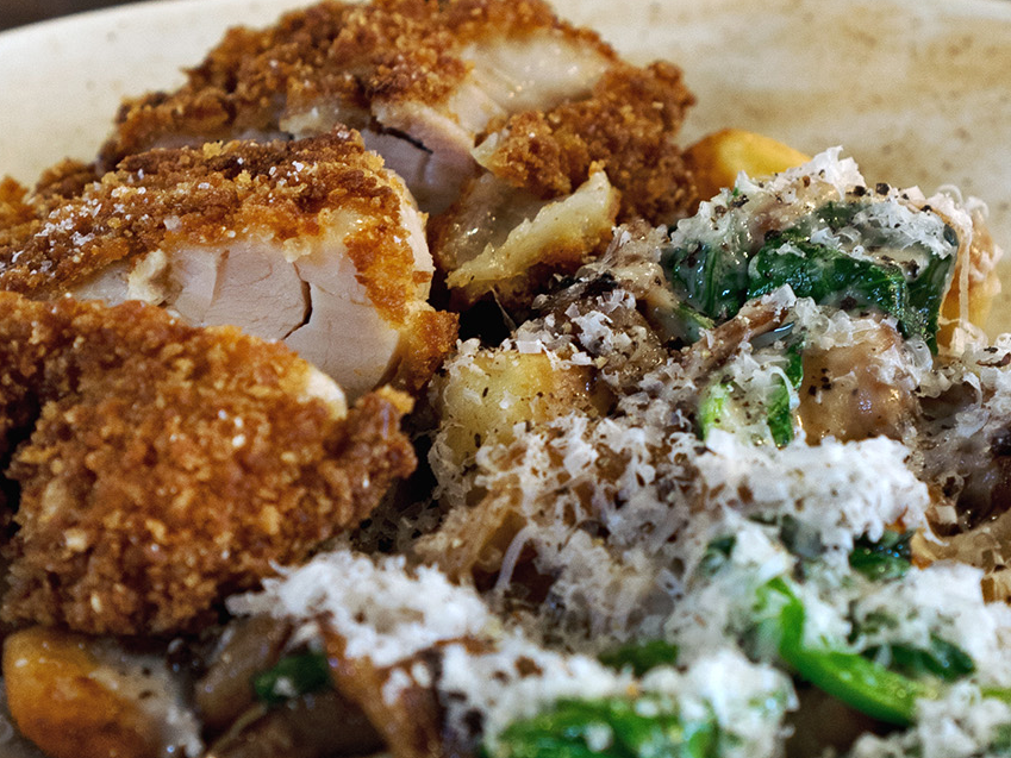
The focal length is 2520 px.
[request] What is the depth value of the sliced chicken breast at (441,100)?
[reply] About 0.318 m
